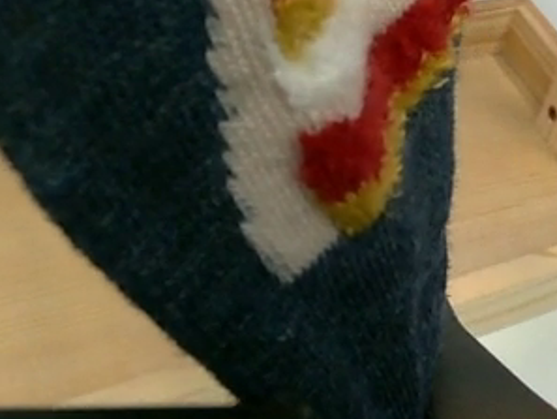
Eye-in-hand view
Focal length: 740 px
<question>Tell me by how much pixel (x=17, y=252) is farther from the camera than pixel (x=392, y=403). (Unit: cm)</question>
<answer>37.2 cm</answer>
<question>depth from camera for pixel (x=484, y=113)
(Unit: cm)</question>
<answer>53.4 cm</answer>
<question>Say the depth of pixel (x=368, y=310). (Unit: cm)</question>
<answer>6.9 cm</answer>
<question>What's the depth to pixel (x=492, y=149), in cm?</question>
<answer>51.0 cm</answer>
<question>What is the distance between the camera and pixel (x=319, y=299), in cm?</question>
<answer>6.5 cm</answer>
